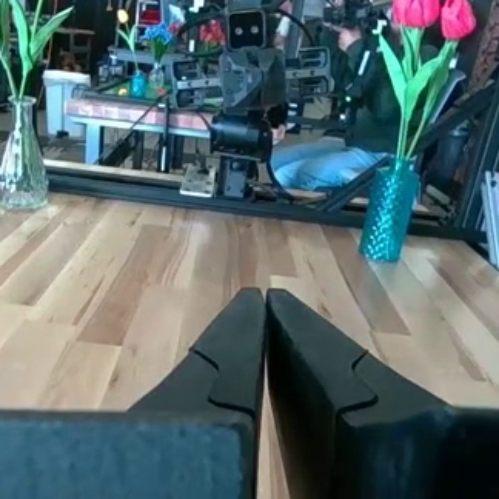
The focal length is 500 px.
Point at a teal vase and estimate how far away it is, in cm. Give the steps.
Position in the image: (398, 179)
Endpoints: (380, 260), (400, 159)
Span in pixels = √((400 − 380)² + (260 − 159)²) = 103 px
True span ≈ 13.3 cm
Distance = focal length × true span ÷ span in pixels = 500 × 13.3 ÷ 103 = 64.6 cm
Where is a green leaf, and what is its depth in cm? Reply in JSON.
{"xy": [53, 25], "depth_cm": 57.7}
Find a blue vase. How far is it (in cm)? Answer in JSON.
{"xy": [137, 82], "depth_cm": 207.2}
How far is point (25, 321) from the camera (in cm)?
42.5
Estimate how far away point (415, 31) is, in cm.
53.3
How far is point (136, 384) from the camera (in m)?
0.37
